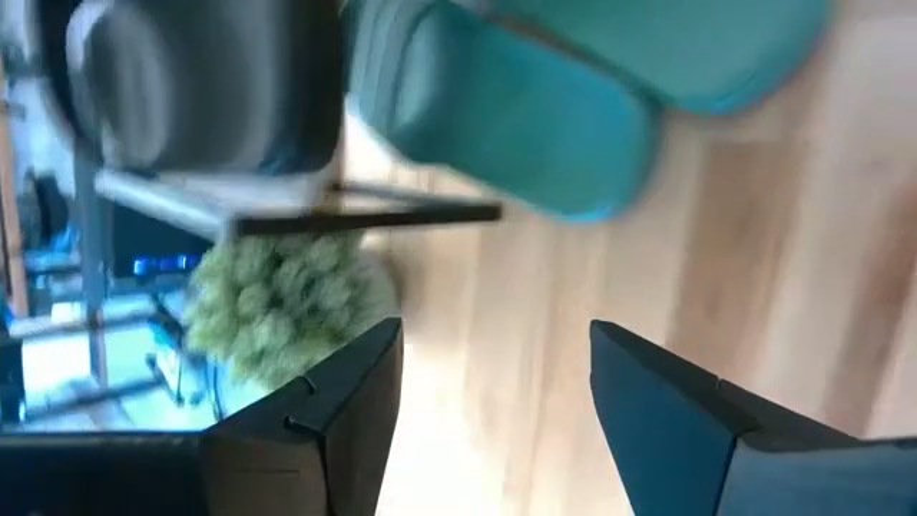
the teal slides at [573, 86] side relative to gripper (left/right) = right
the teal slides at [573, 86] offset above or below gripper aim (wrist camera) = 2.3 inches up
the teal slides at [573, 86] ahead of fingertips along the gripper's axis = 7.1 inches
